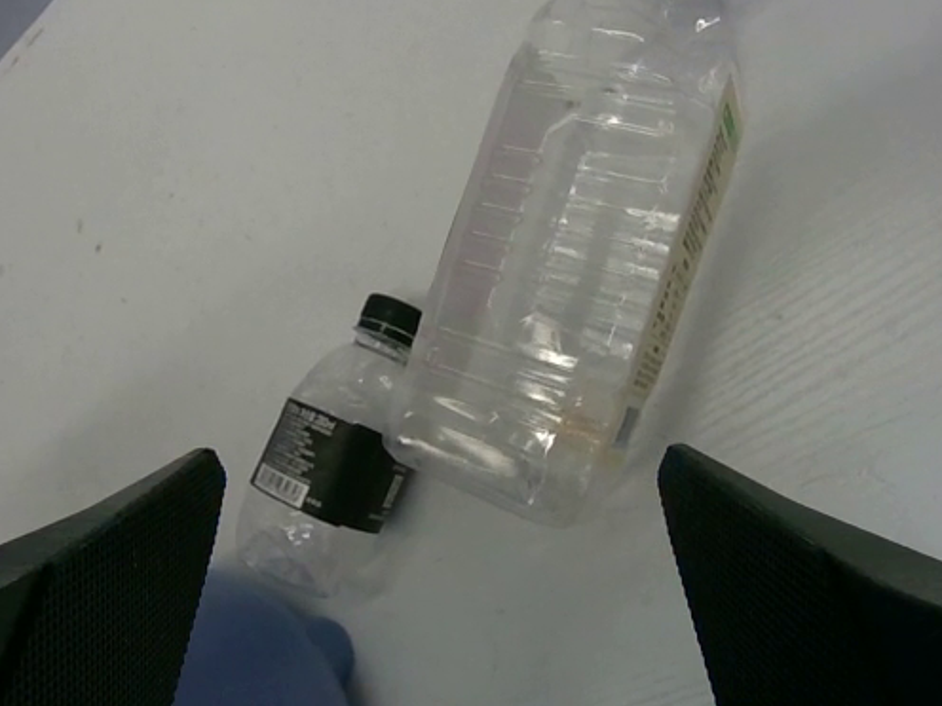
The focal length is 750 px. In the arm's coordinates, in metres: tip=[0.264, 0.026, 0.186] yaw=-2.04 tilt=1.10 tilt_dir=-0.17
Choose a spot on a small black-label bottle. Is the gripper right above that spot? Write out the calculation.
Small black-label bottle: at (323, 473)
Spot straight below the gripper: (615, 456)
Offset right in the image ≈ -0.126 m
Offset up in the image ≈ -0.006 m
Image right, in the arm's axes = (cos(yaw), sin(yaw)) = (cos(-2.04), sin(-2.04)) = (-0.452, -0.892)
Image up, in the arm's axes = (-sin(yaw), cos(yaw)) = (0.892, -0.452)
Move = offset right · image right + offset up · image up = -0.126 · (-0.452, -0.892) + (-0.006) · (0.892, -0.452) = (0.052, 0.115) m
New position = tip + move = (0.264, 0.026) + (0.052, 0.115) = (0.316, 0.141) m
Length of the move = √(0.052² + 0.115²) = 0.126 m
Lined up (within 0.02 m)? 0.126 ≥ 0.02, so no
